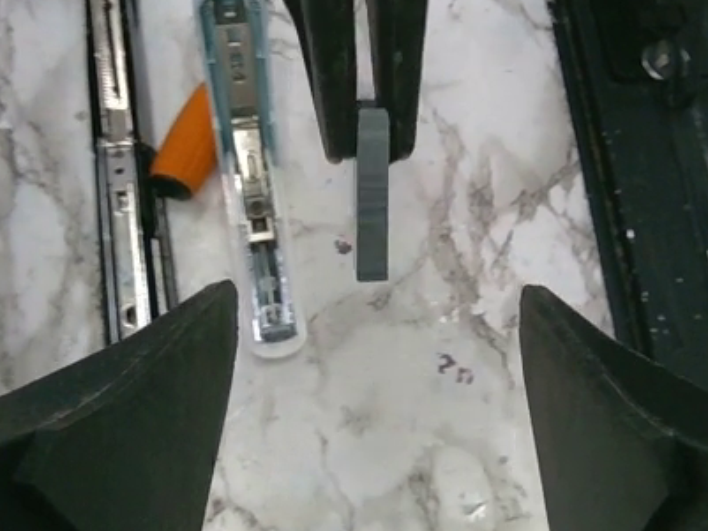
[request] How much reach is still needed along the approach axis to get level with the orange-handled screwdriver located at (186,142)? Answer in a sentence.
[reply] Along the gripper's pointing direction, the orange-handled screwdriver located at (186,142) lies ahead of the fingertips by 16.6 cm.
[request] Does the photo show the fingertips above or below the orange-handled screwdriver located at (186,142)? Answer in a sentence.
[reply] The fingertips appear below the orange-handled screwdriver located at (186,142) in the photo.
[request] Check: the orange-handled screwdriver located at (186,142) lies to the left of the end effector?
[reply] yes
